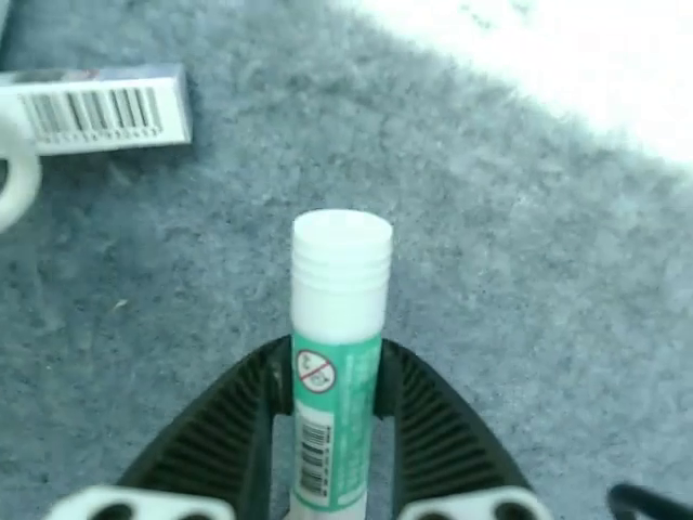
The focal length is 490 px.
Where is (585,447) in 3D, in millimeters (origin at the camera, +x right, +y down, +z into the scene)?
(80, 66, 174)

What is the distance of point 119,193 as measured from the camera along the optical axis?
0.457 feet

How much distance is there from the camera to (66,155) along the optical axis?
135mm

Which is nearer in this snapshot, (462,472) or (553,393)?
(462,472)

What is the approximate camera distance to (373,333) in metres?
0.112

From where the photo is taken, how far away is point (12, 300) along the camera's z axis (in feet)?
0.509

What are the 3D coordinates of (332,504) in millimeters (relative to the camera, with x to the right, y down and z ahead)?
(-7, 61, 124)

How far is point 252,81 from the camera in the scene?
0.412ft

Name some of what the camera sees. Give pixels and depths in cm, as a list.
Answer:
- barcoded box (101,106): 11.2 cm
- green glue stick (341,326): 10.7 cm

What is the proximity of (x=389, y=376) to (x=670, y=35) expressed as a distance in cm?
10.8

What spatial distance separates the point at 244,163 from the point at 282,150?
0.011 m

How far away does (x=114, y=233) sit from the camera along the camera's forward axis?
0.144 meters

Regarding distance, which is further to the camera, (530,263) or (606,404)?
(606,404)

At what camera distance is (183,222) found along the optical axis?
14.2 cm

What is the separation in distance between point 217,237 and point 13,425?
112 millimetres

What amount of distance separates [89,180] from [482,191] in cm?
11.0

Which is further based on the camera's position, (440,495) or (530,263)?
(530,263)

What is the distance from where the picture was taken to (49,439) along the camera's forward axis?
17.9 cm
